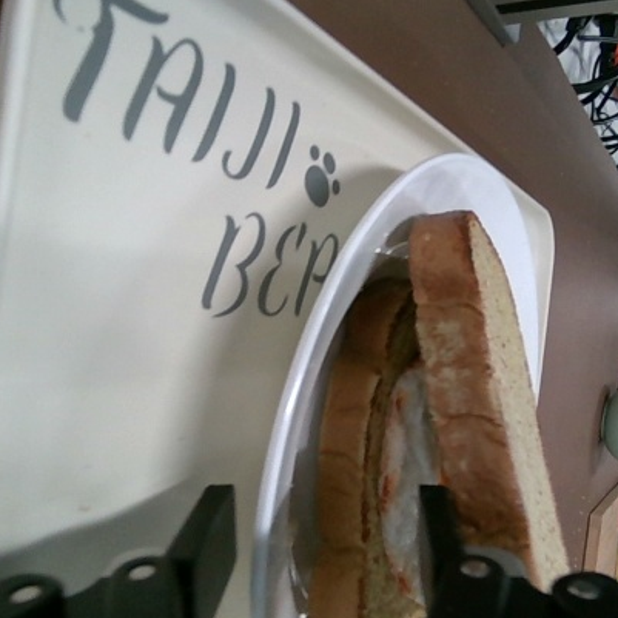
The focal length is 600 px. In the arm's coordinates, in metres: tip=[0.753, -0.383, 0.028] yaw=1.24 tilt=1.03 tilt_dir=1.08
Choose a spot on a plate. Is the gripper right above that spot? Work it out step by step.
Plate: at (447, 182)
Where the gripper would land: (285, 502)
Offset right in the image: about 0.077 m
Offset up in the image: about 0.088 m
Image right, in the arm's axes = (cos(yaw), sin(yaw)) = (cos(1.24), sin(1.24)) = (0.325, 0.946)
Image up, in the arm's axes = (-sin(yaw), cos(yaw)) = (-0.946, 0.325)
Move = offset right * image right + offset up * image up = 0.077 * (0.325, 0.946) + 0.088 * (-0.946, 0.325) = (-0.058, 0.101) m
Goal = tip + move = (0.753, -0.383) + (-0.058, 0.101) = (0.695, -0.282) m
Length of the move = sqrt((-0.058)^2 + 0.101^2) = 0.116 m
Lined up (within 0.02 m)? 0.116 >= 0.02, so no
